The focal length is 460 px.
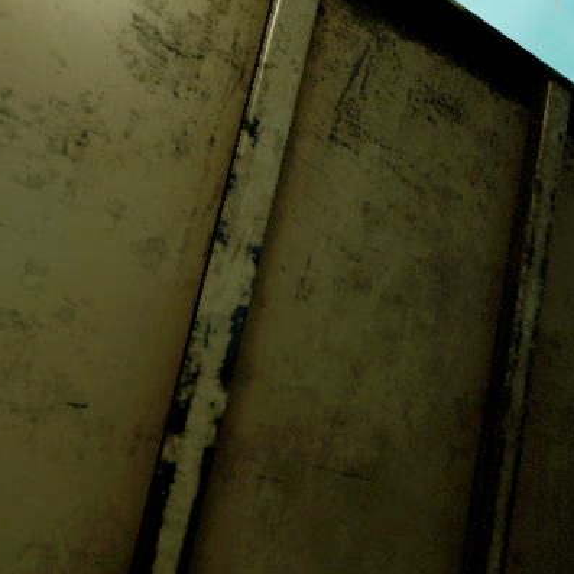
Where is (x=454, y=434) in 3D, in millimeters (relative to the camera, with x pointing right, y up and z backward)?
(629, -553, -1631)

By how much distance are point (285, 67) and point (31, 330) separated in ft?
3.47

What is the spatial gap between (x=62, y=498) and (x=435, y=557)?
1238mm

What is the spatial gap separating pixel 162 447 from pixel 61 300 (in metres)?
0.47

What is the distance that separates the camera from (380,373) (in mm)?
1563

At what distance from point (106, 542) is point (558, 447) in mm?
1739

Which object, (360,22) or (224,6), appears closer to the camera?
(224,6)

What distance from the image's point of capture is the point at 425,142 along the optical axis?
1782 millimetres

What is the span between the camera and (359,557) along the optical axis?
4.68ft

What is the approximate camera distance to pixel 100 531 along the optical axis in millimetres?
1197

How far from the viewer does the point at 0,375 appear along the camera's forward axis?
1192 millimetres

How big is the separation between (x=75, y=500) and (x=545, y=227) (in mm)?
1900

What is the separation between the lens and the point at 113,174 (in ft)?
4.50

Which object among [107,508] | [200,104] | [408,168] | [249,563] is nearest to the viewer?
[107,508]

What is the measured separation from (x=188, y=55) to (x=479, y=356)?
1421mm

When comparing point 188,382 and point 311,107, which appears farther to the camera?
point 311,107

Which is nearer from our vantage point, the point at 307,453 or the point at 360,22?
the point at 307,453

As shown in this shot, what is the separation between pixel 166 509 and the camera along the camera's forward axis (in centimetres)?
119

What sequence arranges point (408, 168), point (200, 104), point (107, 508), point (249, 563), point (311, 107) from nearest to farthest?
point (107, 508)
point (249, 563)
point (200, 104)
point (311, 107)
point (408, 168)

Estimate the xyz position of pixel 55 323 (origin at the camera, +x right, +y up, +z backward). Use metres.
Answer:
(-0.60, -0.10, -1.25)

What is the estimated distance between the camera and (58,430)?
121 centimetres

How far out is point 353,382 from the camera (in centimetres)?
152

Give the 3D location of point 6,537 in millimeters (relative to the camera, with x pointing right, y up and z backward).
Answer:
(-688, -620, -1129)
